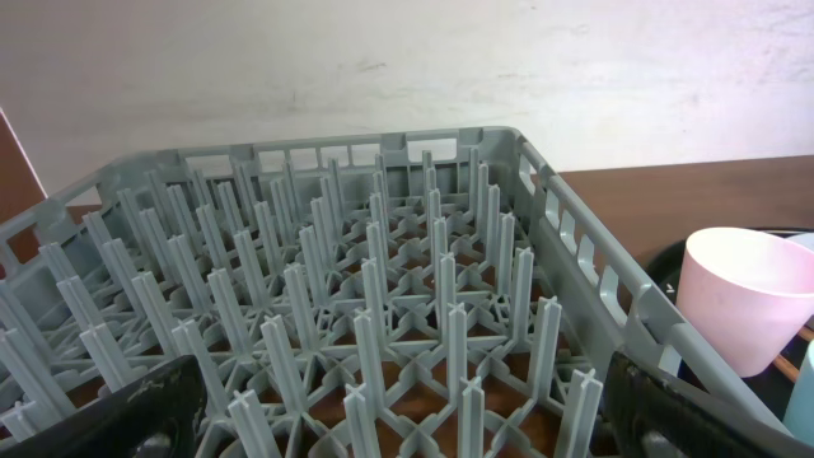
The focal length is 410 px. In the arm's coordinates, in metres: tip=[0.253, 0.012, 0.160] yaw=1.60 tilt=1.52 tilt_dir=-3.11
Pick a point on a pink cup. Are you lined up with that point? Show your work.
Pink cup: at (744, 300)
Going straight down, the gripper lands: below the image
Gap right in the image ≈ 0.198 m
Gap up in the image ≈ 0.127 m
Image right, in the arm's axes = (cos(yaw), sin(yaw)) = (cos(1.60), sin(1.60)) = (-0.029, 1.000)
Image up, in the arm's axes = (-sin(yaw), cos(yaw)) = (-1.000, -0.029)
Move = gap right × image right + gap up × image up = 0.198 × (-0.029, 1.000) + 0.127 × (-1.000, -0.029) = (-0.133, 0.194) m
New position = tip + move = (0.253, 0.012) + (-0.133, 0.194) = (0.120, 0.206) m
Length of the move = √((-0.133)² + 0.194²) = 0.235 m
Lined up (within 0.02 m)? 0.235 ≥ 0.02, so no
